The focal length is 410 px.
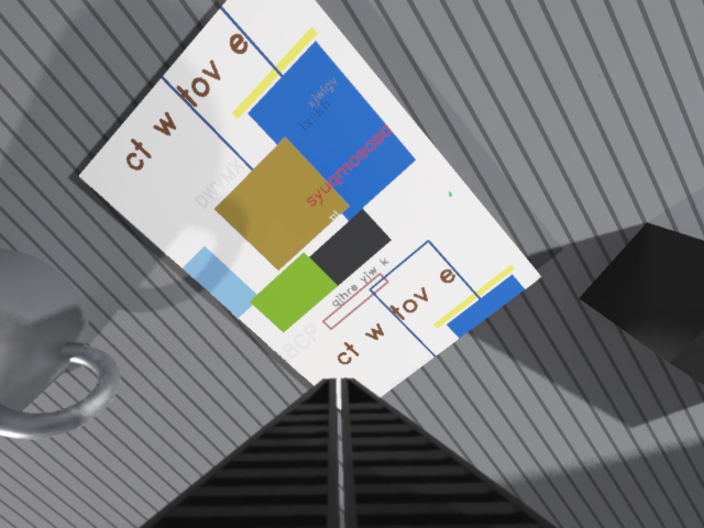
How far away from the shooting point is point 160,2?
0.561 ft

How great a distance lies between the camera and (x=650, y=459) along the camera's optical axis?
271mm

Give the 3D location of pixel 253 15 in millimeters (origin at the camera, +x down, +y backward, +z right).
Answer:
(-103, -166, -41)

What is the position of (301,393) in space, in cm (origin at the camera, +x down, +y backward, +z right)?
(7.8, -24.1, -3.1)

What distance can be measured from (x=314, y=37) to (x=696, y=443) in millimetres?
326

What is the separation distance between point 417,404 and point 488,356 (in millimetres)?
51

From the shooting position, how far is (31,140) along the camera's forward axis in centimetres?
18.6

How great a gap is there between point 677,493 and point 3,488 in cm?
44.6

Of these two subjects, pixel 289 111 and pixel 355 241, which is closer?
pixel 289 111

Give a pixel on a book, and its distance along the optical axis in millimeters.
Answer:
(308, 199), 193 millimeters

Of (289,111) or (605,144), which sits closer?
(289,111)

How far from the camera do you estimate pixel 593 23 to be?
18.5cm

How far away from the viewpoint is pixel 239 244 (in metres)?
0.20

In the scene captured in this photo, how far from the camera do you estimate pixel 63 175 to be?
19.2cm

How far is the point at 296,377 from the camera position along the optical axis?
0.780 feet

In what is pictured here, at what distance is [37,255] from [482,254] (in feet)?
0.76

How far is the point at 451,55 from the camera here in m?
0.18
